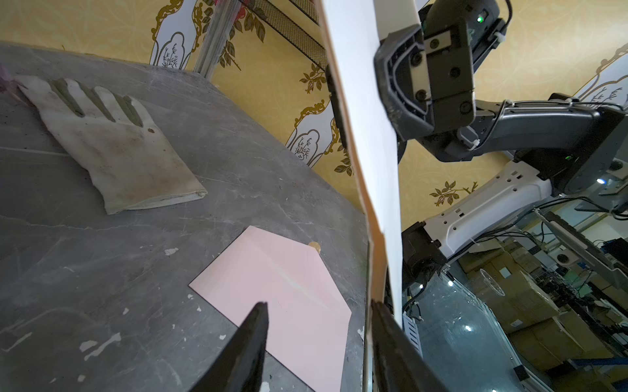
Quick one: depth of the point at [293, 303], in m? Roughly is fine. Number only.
0.32
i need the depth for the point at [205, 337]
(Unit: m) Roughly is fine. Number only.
0.23
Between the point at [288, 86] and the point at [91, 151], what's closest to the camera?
point at [91, 151]
